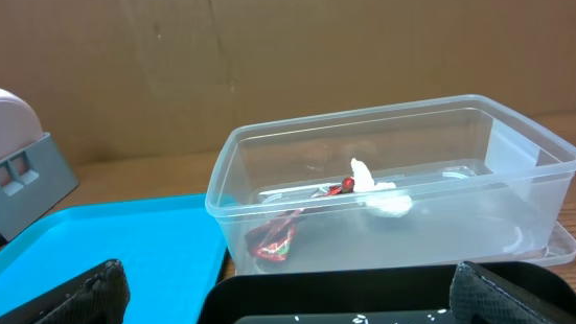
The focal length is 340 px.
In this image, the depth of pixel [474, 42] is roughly 52.7cm.
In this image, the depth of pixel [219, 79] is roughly 58.8cm.
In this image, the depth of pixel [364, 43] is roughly 53.9cm.
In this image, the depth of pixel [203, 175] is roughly 56.9cm.
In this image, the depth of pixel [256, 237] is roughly 29.0cm.
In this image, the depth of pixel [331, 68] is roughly 56.3cm.
